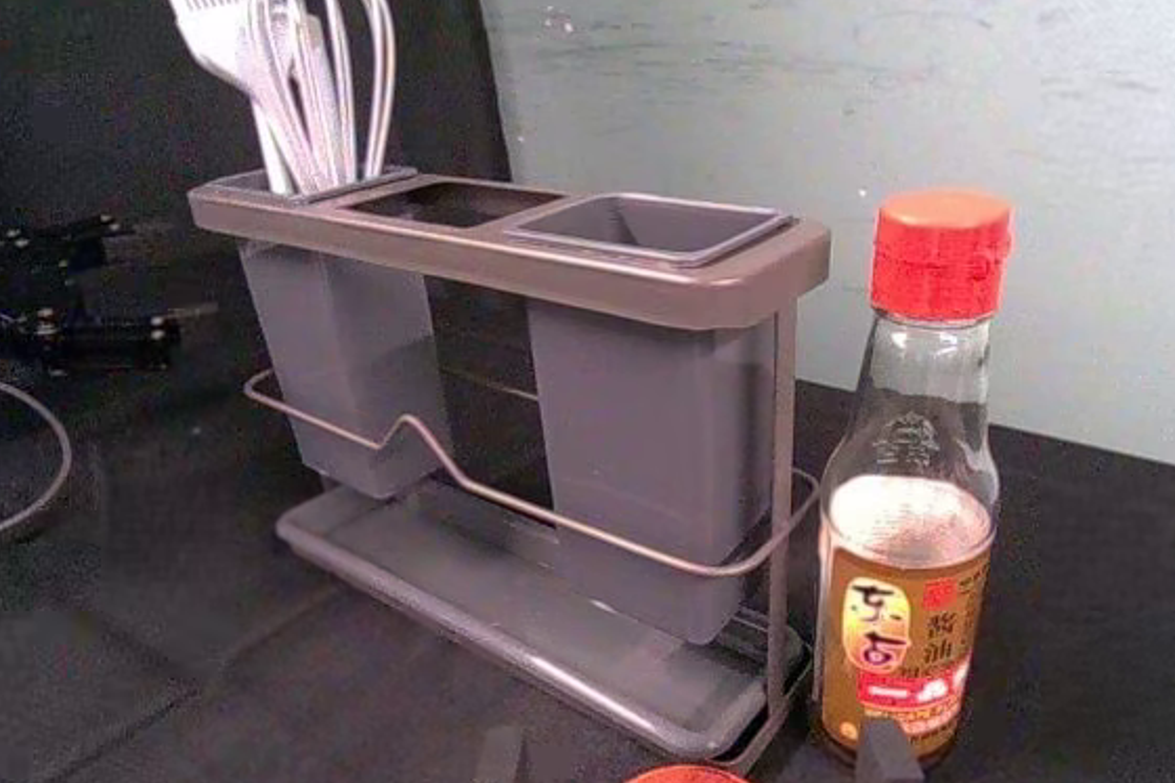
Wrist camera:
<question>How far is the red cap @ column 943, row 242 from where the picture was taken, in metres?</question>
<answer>0.18 metres or so.</answer>
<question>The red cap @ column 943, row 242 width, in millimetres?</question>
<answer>Approximately 28 millimetres.</answer>
